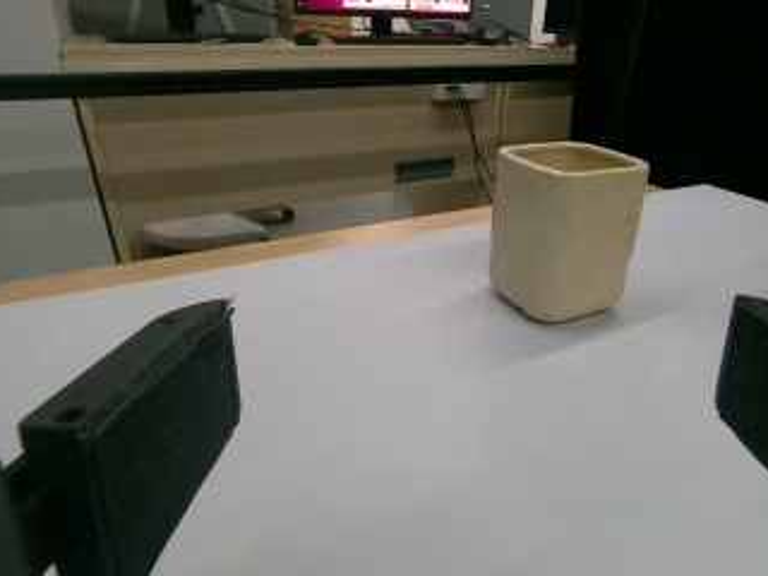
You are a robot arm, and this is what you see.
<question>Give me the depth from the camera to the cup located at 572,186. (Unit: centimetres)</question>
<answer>31.1</answer>
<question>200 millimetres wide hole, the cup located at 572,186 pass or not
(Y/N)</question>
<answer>Y.</answer>
